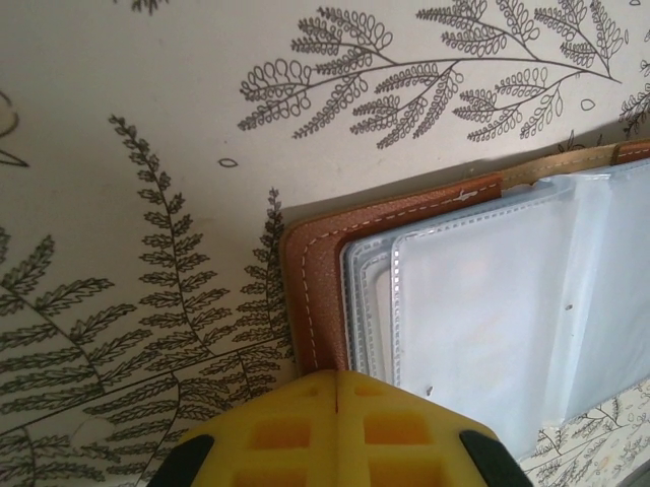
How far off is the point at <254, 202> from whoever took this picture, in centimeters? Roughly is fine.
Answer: 7 cm
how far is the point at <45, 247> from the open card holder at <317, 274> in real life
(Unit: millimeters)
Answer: 47 mm
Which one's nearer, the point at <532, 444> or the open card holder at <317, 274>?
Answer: the open card holder at <317, 274>
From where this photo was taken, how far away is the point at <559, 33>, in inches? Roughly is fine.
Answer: 4 in
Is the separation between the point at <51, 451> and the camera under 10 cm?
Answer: yes
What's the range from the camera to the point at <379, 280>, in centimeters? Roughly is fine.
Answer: 9 cm
